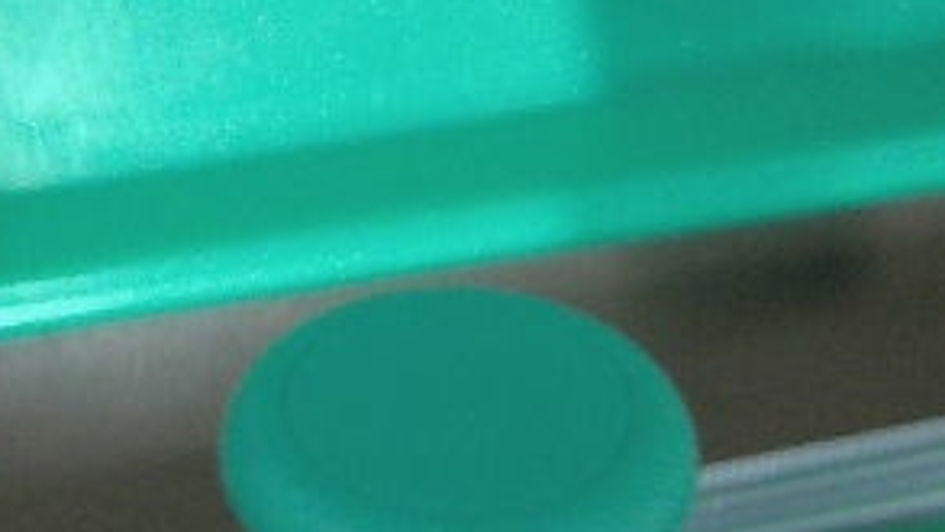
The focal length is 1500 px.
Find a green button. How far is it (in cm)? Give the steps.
Position in the image: (466, 459)
Edges: (224, 457), (695, 457)
Apparent size = 695 - 224 = 471 px
True size ~ 4.2 cm
Depth = focal length * true size / apparent size = 1500 * 4.2 / 471 = 13.4 cm
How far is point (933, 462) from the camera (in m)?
0.231
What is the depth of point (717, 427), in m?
0.293
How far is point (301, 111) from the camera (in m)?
0.278
